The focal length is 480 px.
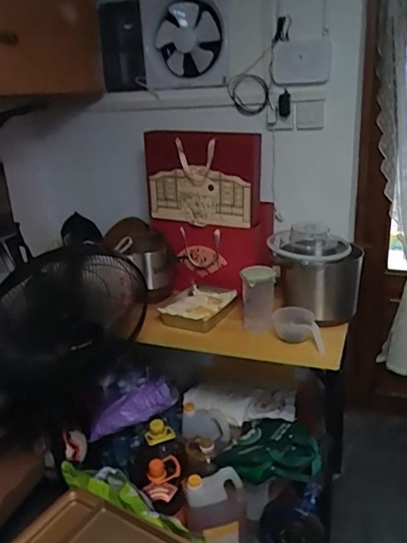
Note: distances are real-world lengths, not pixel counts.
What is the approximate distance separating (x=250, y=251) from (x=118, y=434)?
0.912 metres

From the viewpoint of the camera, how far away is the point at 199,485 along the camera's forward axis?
151.9 centimetres

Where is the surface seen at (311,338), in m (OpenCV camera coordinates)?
(0.310, 0.192, 1.374)

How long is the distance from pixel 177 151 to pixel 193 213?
0.214 m

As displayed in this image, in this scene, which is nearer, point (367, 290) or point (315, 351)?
point (315, 351)

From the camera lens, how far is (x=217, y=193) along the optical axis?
157.8 cm

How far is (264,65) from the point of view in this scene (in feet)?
5.059

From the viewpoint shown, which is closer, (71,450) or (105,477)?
(105,477)

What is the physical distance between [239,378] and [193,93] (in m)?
1.070

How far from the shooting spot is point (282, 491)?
158.0 cm

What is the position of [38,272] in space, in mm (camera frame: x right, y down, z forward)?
(-386, 3, 1127)

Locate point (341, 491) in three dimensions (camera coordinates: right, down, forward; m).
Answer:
(0.529, 0.845, 1.846)

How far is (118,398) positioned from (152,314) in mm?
406

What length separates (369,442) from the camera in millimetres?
2131

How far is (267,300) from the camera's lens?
1.436 m

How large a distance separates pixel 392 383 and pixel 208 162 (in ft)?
4.518

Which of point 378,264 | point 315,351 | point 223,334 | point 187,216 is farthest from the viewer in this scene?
point 378,264

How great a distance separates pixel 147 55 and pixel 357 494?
1.773 metres

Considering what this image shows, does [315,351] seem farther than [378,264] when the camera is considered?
No

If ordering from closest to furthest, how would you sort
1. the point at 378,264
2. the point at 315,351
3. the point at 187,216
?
1. the point at 315,351
2. the point at 187,216
3. the point at 378,264

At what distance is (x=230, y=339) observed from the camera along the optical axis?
148.1 cm

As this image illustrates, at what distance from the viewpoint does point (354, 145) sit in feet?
5.609

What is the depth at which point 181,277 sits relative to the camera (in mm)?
1726
